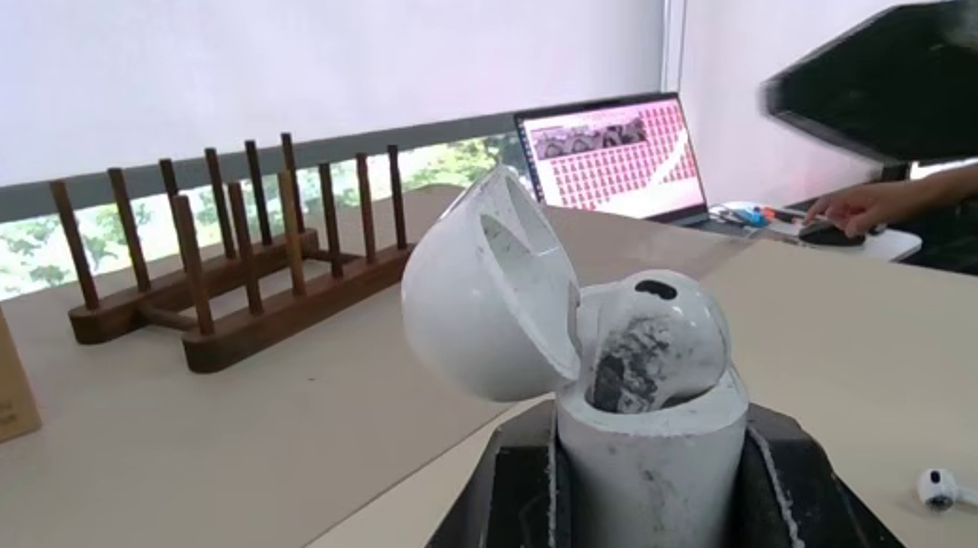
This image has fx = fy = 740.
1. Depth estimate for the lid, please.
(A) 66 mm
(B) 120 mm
A
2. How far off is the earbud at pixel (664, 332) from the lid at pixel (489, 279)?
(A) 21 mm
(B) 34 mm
A
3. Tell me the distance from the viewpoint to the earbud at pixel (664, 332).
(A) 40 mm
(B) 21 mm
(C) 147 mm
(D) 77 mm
D
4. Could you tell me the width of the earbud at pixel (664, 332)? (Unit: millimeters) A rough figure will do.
15 mm
